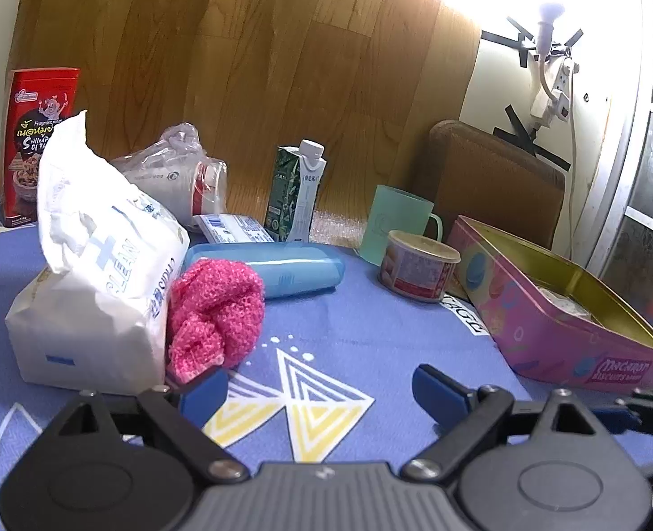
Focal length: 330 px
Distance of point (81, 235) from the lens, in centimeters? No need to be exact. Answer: Estimated at 13 cm.
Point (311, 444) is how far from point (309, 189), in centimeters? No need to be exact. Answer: Just about 30 cm.
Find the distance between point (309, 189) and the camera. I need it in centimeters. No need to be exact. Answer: 39 cm or so.
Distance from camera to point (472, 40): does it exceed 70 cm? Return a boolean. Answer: False
